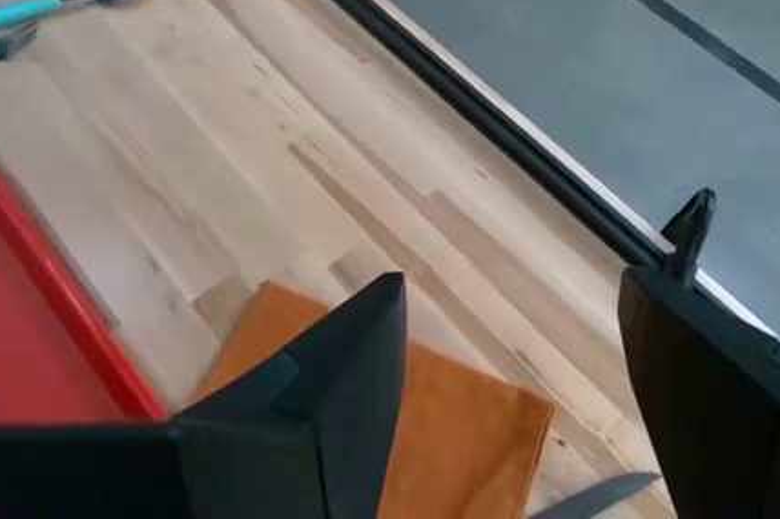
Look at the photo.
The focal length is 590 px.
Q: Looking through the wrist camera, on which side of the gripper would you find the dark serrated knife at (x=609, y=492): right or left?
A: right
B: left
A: A
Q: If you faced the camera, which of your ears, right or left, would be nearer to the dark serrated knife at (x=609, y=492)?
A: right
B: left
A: B
